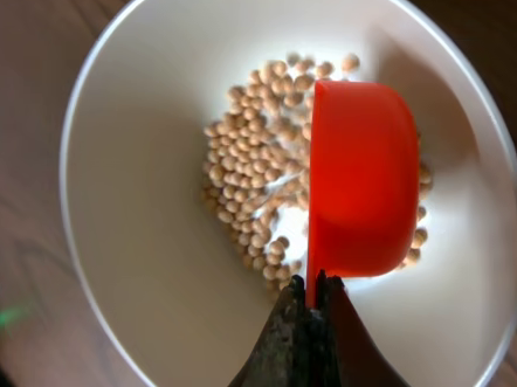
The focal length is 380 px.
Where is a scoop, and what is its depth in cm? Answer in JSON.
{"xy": [365, 146], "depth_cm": 9.7}
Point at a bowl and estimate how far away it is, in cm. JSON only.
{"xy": [219, 19], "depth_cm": 13.6}
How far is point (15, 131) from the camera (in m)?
0.32
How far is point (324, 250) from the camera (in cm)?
9.6
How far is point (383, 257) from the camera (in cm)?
10.0
